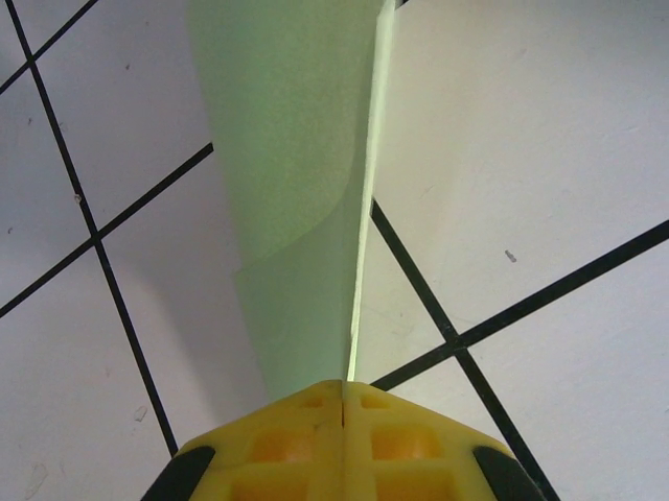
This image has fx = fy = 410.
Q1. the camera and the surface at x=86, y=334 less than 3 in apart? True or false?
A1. False

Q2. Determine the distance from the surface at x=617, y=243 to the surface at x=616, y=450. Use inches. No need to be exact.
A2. 2 in or so.

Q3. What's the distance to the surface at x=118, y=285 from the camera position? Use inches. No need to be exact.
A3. 6 in.

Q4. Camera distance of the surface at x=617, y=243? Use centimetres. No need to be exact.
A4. It's about 10 cm away.

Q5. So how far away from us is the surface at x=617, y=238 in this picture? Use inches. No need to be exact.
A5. Looks like 4 in.

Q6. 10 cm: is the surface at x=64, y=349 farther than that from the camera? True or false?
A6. True

